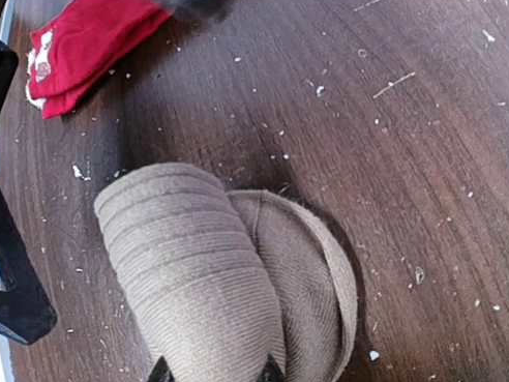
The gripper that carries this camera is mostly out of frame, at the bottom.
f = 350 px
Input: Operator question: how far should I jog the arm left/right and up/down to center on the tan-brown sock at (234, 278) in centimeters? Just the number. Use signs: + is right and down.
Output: 0.3, -3.4
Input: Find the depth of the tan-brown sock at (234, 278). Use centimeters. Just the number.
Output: 8.0
